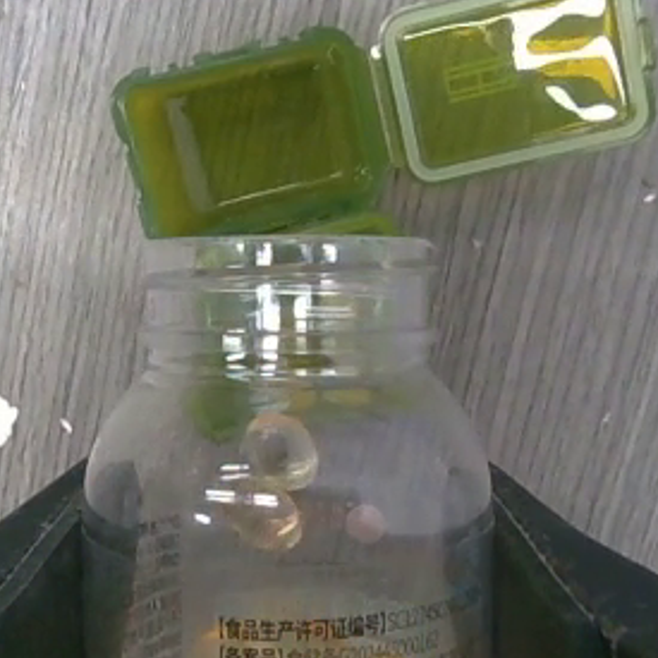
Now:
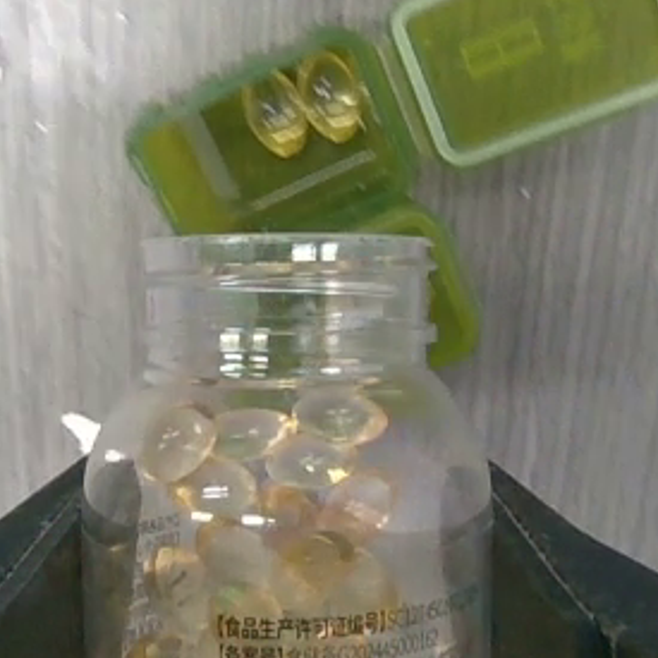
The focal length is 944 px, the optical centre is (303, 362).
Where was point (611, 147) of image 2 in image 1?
[560, 215]
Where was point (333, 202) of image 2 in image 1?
[300, 200]
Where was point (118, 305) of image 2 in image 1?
[60, 281]
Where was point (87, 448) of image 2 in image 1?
out of view
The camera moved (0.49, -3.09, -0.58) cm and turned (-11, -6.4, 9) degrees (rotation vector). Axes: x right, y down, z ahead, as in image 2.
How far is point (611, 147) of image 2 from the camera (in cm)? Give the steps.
Match in image 1: (560, 215)
Lens distortion: small
Corrected for the turn = (560, 215) rotated by (11, 6.4, -9) degrees = (651, -40)
Parallax in y = -40 - 147 = -187 px
Pixels from centre = -40 - 362 = -402 px
Depth = (focal length * move down - pixels from centre * move ahead) / parallax = (944 * (-3.09) - (-402) * (-0.58)) / (-187) = (-2916.96 - 233.16) / (-187) = -3150.12 / (-187) = 16.8 cm
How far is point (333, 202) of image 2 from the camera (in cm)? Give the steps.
Match in image 1: (300, 200)
Lens distortion: small
Corrected for the turn = (300, 200) rotated by (11, 6.4, -9) degrees = (367, -2)
Parallax in y = -2 - 202 = -204 px
Pixels from centre = -2 - 362 = -364 px
Depth = (focal length * move down - pixels from centre * move ahead) / parallax = (944 * (-3.09) - (-364) * (-0.58)) / (-204) = (-2916.96 - 211.12) / (-204) = -3128.08 / (-204) = 15.3 cm
